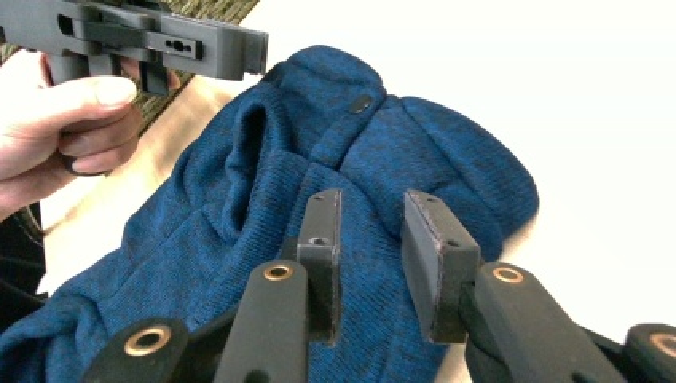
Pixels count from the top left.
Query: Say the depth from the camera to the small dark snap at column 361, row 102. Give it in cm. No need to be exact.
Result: 17 cm.
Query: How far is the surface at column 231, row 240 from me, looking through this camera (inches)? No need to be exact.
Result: 7 in.
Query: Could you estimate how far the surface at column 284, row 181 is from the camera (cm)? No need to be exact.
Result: 15 cm.
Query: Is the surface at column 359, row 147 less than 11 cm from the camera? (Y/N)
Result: N.
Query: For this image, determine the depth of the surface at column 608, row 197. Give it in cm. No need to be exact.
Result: 12 cm.
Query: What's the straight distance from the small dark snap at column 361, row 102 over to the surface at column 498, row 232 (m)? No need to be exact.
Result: 0.09 m.
